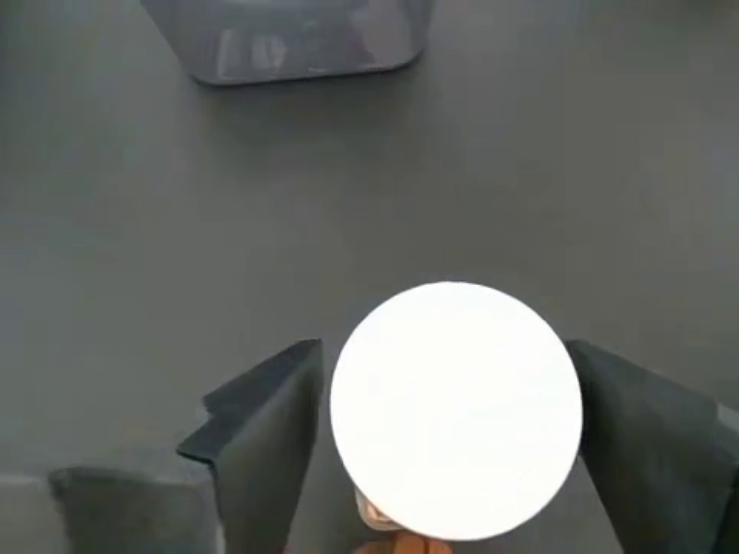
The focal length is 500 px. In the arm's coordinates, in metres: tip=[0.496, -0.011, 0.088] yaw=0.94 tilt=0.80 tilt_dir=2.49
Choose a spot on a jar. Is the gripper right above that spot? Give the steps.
Jar: at (456, 408)
Going straight down, the gripper lands at: (442, 369)
Offset right in the image: about 0.001 m
Offset up in the image: about -0.013 m
Image right, in the arm's axes = (cos(yaw), sin(yaw)) = (cos(0.94), sin(0.94)) = (0.590, 0.808)
Image up, in the arm's axes = (-sin(yaw), cos(yaw)) = (-0.808, 0.590)
Move = offset right * image right + offset up * image up = 0.001 * (0.590, 0.808) + (-0.013) * (-0.808, 0.590) = (0.011, -0.007) m
New position = tip + move = (0.496, -0.011) + (0.011, -0.007) = (0.507, -0.018) m
Distance to move = sqrt(0.011^2 + (-0.007)^2) = 0.013 m
Lined up (within 0.02 m)? 0.013 < 0.02, so yes
